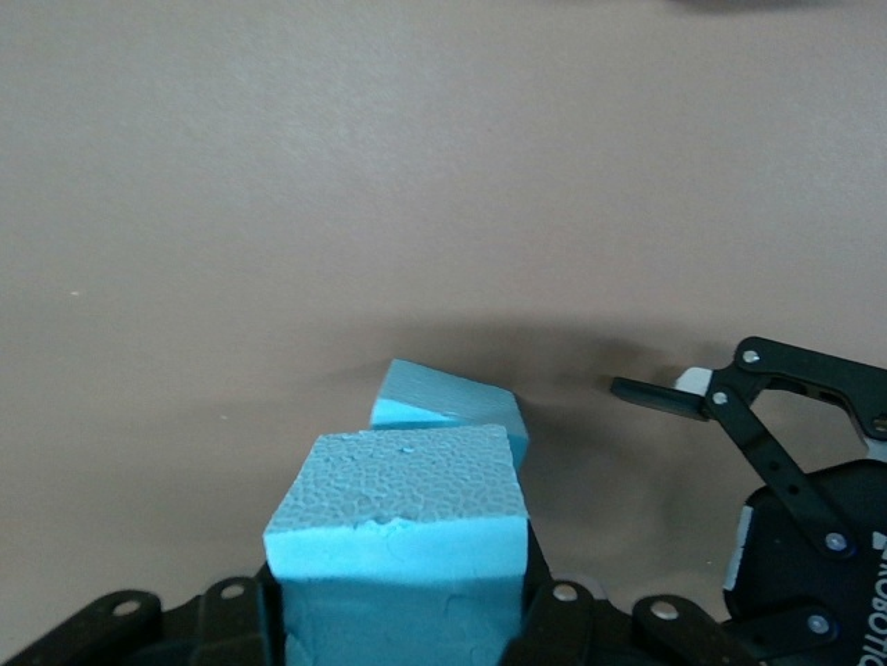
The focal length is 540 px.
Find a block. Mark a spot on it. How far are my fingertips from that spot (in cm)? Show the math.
Where the fingertips would meet: pixel (414, 542), depth ≈ 16.4 cm
Block: pixel (420, 396), depth ≈ 21.2 cm
Ahead = object depth − fingertip depth = 21.2 − 16.4 = 4.8 cm
Right of the fingertips ≈ 0.0 cm
Down from the fingertips ≈ -4.0 cm
Total distance = √(ahead² + right² + down²) = √(4.8² + 0.0² + (-4.0)²) = 6.2 cm
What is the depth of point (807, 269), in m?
0.248
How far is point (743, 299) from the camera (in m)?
0.250
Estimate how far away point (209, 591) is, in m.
0.114
